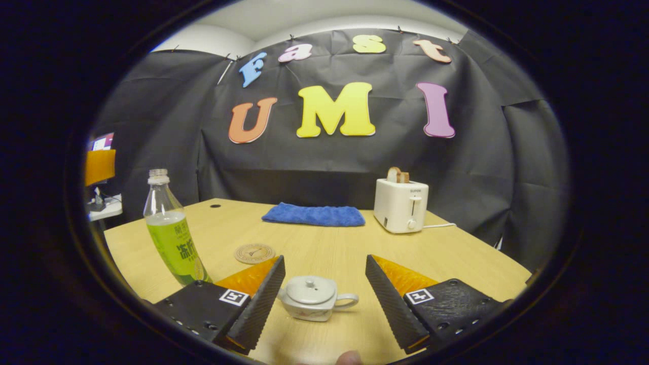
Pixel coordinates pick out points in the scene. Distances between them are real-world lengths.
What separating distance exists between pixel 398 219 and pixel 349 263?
217mm

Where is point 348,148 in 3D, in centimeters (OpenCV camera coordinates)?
(9.4, -18.8, 66.9)

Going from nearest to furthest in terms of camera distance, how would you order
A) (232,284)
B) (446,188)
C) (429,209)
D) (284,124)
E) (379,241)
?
(232,284), (379,241), (446,188), (429,209), (284,124)

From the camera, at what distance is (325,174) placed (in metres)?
0.696

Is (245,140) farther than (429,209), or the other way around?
(245,140)

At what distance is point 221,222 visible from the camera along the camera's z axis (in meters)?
0.467

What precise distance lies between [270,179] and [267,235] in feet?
1.319

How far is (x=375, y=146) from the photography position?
634 millimetres

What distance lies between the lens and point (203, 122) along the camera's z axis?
834mm

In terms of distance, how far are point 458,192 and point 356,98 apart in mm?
674

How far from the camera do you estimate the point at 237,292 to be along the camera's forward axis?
66 millimetres

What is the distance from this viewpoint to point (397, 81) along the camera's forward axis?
22.21 inches

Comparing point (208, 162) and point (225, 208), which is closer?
point (225, 208)

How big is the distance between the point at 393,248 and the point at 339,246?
13.7cm

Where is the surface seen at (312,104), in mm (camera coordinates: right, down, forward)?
(-67, -460, 693)

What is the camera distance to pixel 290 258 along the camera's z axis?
0.309m

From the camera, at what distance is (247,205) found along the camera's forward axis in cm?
72.9

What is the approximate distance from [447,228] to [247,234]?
2.105 ft

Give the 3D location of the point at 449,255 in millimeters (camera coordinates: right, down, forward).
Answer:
(290, 182, 261)

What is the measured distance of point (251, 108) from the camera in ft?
2.563

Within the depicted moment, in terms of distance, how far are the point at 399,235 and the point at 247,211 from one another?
594 millimetres

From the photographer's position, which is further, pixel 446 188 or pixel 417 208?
pixel 446 188

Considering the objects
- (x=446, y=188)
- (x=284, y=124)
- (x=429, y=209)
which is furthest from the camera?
(x=284, y=124)
